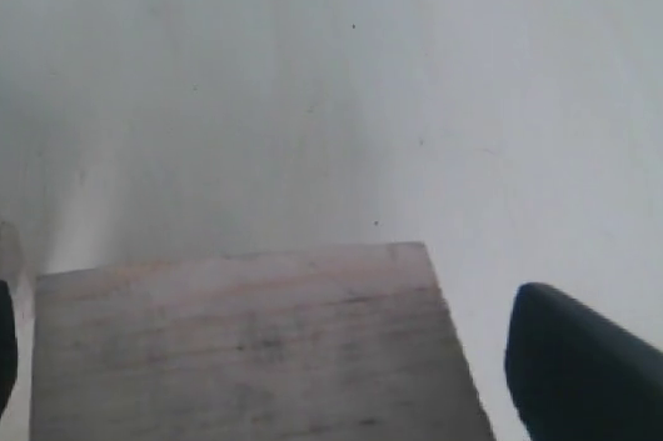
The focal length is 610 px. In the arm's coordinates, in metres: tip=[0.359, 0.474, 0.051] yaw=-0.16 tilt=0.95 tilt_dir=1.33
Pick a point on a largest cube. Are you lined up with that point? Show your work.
Largest cube: at (244, 354)
Where the gripper would land if lowered vertically: (258, 317)
Error right in the image ≈ -0.003 m
Error up in the image ≈ -0.009 m
Image right, in the arm's axes = (cos(yaw), sin(yaw)) = (cos(-0.16), sin(-0.16)) = (0.987, -0.159)
Image up, in the arm's axes = (-sin(yaw), cos(yaw)) = (0.159, 0.987)
Move = error right × image right + error up × image up = -0.003 × (0.987, -0.159) + (-0.009) × (0.159, 0.987) = (-0.004, -0.008) m
Target = tip + move = (0.359, 0.474) + (-0.004, -0.008) = (0.355, 0.466) m
Distance to move = √((-0.004)² + (-0.008)²) = 0.009 m
Lined up (within 0.02 m)? 0.009 < 0.02, so yes
